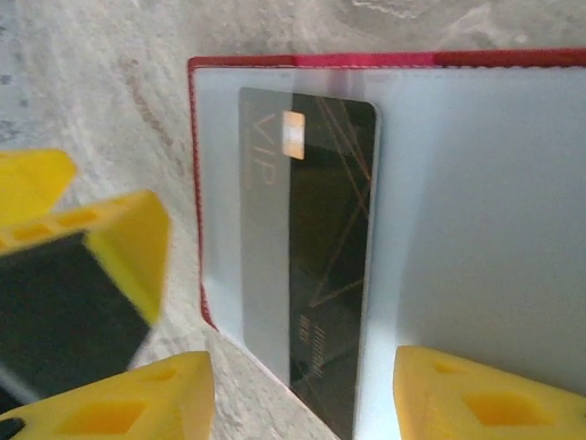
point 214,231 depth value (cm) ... 16
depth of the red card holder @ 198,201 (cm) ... 18
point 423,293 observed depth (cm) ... 9
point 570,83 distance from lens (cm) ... 6
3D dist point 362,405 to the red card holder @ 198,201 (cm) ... 10
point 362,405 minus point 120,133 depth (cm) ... -14
